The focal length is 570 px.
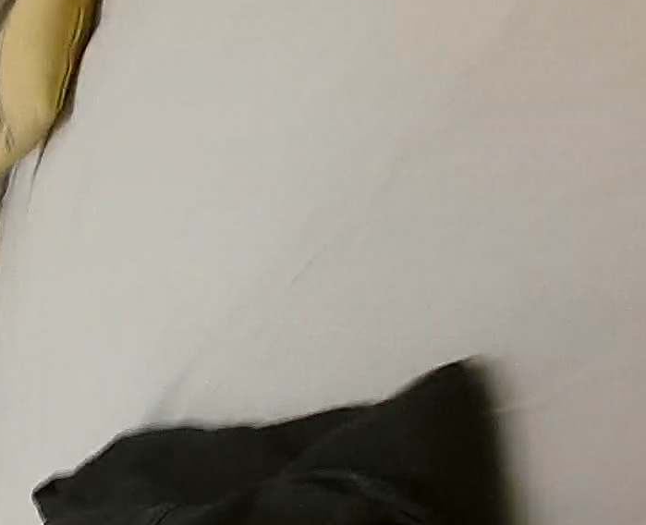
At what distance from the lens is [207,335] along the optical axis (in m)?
0.256

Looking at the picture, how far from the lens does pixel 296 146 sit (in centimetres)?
23.4

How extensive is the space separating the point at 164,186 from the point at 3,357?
0.739m

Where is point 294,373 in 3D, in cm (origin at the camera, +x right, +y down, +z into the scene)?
(-1.0, 3.9, 19.6)

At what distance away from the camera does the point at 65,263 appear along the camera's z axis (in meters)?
0.575

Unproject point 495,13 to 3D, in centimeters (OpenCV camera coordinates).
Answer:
(5.6, -7.9, 16.0)

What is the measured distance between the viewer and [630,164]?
0.117 meters

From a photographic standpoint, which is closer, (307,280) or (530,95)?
(530,95)

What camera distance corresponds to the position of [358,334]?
17.5cm

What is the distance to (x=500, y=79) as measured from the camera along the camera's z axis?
0.154 meters

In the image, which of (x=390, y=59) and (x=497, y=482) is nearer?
(x=497, y=482)

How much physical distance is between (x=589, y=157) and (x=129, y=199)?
35.4cm

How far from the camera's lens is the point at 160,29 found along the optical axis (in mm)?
473

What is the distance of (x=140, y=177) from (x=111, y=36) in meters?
0.389

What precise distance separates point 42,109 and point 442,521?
2.645ft

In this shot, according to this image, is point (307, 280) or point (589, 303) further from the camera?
point (307, 280)

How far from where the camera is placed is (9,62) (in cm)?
76.9

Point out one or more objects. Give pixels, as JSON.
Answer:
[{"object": "pants", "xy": [281, 518]}]
